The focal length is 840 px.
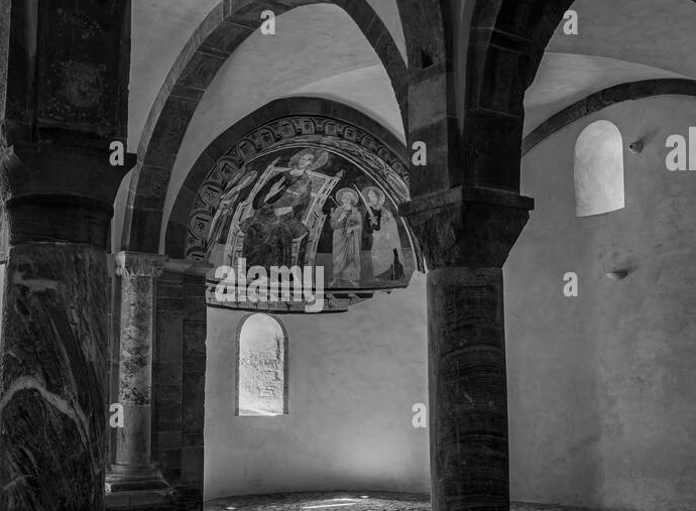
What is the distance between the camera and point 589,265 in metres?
13.1

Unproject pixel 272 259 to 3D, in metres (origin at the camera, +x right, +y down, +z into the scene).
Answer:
(-1.32, 0.08, 14.65)

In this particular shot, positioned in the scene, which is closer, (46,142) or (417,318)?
(46,142)

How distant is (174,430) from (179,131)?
382 centimetres

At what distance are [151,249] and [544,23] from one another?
608 cm

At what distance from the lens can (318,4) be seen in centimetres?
983

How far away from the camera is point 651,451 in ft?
39.0

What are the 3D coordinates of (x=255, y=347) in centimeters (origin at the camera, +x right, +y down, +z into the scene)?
(-172, 170, 1540)

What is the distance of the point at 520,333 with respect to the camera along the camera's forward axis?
1387 cm

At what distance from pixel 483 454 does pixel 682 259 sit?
726 centimetres

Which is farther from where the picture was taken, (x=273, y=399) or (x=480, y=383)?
(x=273, y=399)

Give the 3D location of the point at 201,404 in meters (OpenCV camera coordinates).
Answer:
(-1.97, 2.00, 11.00)

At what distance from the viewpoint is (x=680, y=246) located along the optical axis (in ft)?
39.1

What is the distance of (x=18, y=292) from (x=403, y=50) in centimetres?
410

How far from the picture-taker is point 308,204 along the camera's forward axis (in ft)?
47.9

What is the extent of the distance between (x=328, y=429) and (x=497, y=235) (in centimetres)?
1005

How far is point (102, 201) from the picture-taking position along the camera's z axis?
3.95 m

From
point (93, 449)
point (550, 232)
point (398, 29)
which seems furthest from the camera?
point (550, 232)

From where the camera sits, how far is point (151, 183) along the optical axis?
10.6 meters

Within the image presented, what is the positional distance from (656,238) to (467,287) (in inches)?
286

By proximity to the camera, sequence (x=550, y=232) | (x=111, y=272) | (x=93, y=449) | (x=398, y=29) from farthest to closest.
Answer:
1. (x=550, y=232)
2. (x=111, y=272)
3. (x=398, y=29)
4. (x=93, y=449)

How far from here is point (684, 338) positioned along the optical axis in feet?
38.5

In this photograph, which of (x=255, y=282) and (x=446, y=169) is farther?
(x=255, y=282)
